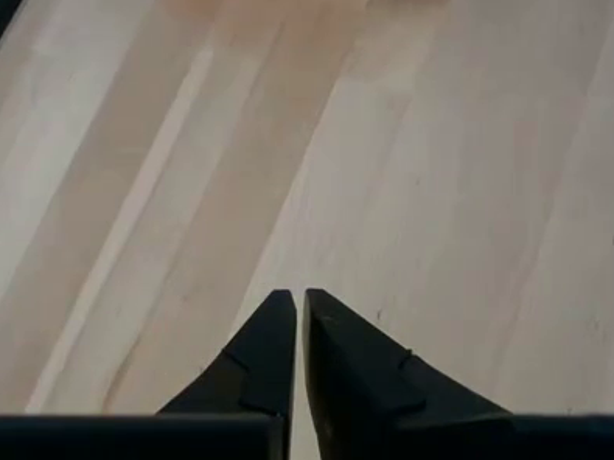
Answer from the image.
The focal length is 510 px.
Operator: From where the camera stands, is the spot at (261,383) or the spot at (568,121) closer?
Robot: The spot at (261,383).
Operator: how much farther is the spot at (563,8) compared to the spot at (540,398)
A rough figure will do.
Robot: 6 centimeters.
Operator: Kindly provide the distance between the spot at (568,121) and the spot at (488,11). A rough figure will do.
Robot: 9 centimeters.
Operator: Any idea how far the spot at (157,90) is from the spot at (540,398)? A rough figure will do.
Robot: 29 centimeters.
